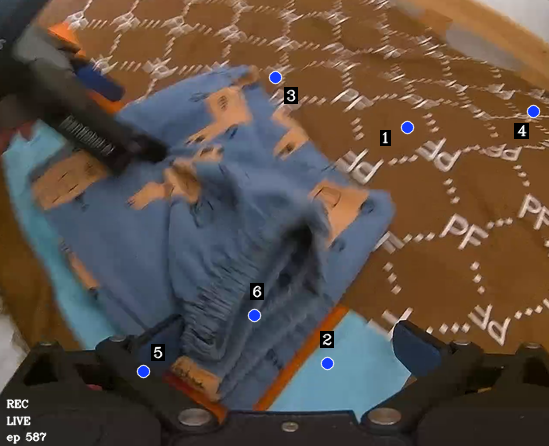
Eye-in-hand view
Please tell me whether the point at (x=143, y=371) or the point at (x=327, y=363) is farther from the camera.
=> The point at (x=327, y=363).
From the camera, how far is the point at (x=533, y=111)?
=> Roughly 28.1 centimeters.
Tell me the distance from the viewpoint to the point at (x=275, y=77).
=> Roughly 31.9 centimeters.
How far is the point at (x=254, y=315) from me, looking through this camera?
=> Roughly 14.7 centimeters.
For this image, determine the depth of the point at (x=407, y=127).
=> Roughly 26.6 centimeters.
